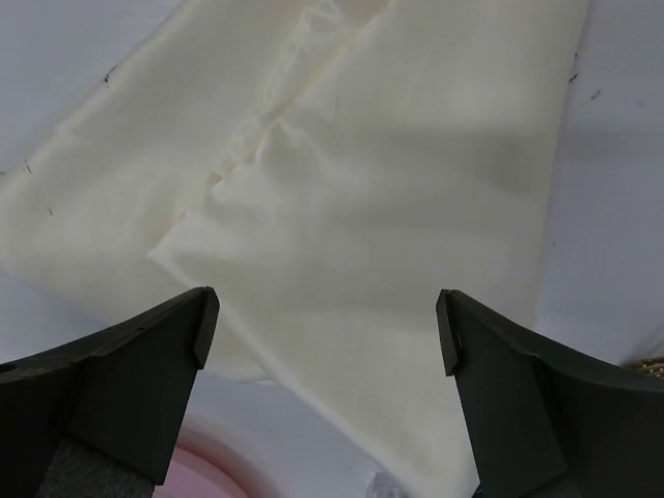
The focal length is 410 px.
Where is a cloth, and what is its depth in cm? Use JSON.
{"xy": [328, 161], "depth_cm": 21.9}
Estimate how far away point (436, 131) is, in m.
0.20
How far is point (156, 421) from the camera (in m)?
0.11
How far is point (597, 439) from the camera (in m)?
0.06
